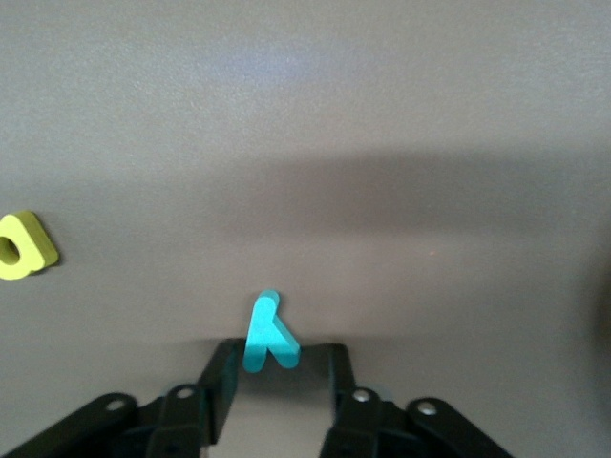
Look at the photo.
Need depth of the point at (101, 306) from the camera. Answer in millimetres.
Depth: 158 millimeters.
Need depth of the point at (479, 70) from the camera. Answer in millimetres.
Depth: 125 millimeters.
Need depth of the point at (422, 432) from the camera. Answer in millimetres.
Depth: 100 millimeters.
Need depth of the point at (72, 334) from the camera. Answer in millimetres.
Depth: 162 millimeters.
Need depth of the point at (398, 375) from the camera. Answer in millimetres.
Depth: 156 millimeters.
